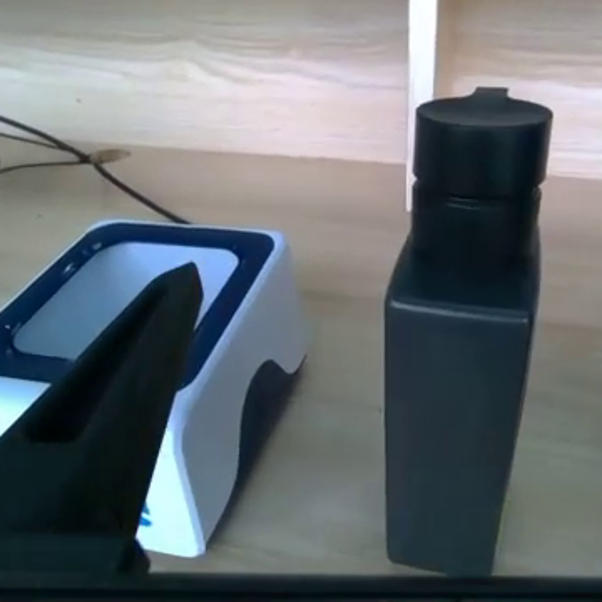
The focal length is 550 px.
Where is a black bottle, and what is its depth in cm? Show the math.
Position in the image: (464, 291)
Endpoints: (384, 319), (530, 339)
Size in pixels = sqrt((530 - 384)**2 + (339 - 319)**2) = 147 px
Physical size ~ 3.2 cm
Distance from the camera = focal length * physical size / size in pixels = 550 * 3.2 / 147 = 12.0 cm
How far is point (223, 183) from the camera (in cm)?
44.7
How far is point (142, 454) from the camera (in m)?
0.088
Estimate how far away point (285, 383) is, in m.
0.230
